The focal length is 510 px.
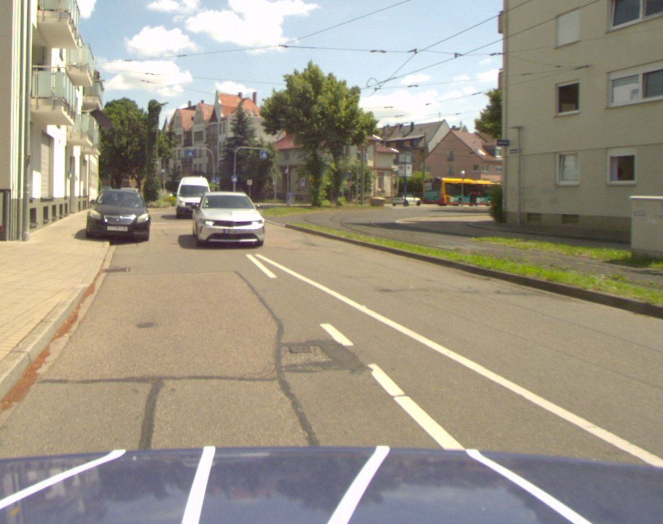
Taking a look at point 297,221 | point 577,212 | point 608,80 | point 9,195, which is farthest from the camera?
point 577,212

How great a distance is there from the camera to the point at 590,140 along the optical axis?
77.1 feet

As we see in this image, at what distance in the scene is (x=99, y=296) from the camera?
301 inches

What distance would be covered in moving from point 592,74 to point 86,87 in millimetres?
22600

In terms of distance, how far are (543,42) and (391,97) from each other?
6.80 meters

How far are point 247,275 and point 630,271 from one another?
252 inches

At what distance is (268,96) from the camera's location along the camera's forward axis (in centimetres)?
3962

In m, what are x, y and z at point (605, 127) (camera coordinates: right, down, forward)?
(10.25, -5.48, 22.84)

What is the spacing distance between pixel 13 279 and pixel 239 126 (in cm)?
6632

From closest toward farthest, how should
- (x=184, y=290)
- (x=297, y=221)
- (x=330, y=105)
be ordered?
1. (x=184, y=290)
2. (x=297, y=221)
3. (x=330, y=105)

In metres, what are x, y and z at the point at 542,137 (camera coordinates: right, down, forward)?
(8.91, -5.74, 25.35)

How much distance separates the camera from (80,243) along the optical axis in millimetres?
13144

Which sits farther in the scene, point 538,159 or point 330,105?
point 330,105

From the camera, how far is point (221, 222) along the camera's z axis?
12.6 metres

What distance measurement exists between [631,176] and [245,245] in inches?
658

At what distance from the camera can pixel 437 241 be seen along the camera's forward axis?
41.7 feet

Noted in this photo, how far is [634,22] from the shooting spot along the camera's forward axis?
2130cm

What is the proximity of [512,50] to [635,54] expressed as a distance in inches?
228

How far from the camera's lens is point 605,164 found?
23059 millimetres

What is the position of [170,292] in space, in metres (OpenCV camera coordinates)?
(-2.62, 0.50, 7.90)

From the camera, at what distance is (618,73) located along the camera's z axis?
22.3m

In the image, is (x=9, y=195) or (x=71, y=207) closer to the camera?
(x=9, y=195)
